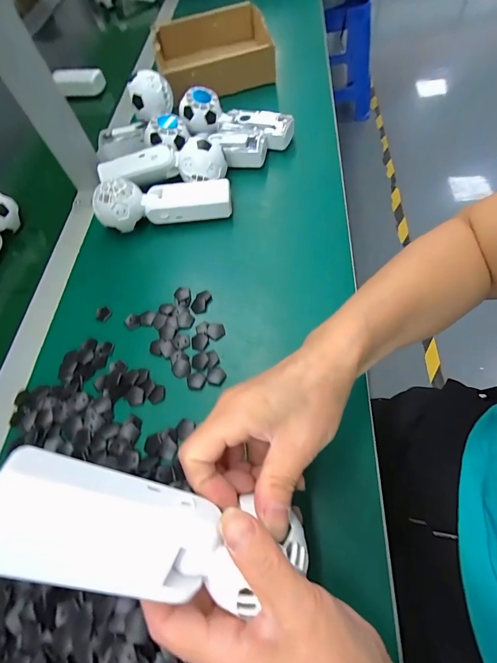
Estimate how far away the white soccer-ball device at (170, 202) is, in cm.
42.1
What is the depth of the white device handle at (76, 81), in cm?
64.5
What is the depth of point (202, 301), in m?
0.37
